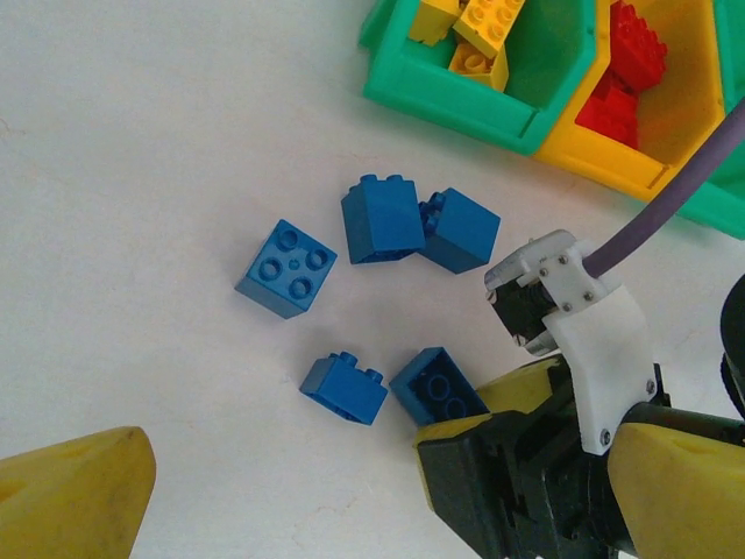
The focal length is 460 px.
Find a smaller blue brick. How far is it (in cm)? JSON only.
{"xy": [353, 393], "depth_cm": 21.5}
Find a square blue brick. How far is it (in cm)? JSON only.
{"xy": [433, 390], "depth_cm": 24.2}
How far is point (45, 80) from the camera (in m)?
0.213
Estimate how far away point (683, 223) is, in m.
0.401
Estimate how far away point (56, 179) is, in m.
0.207
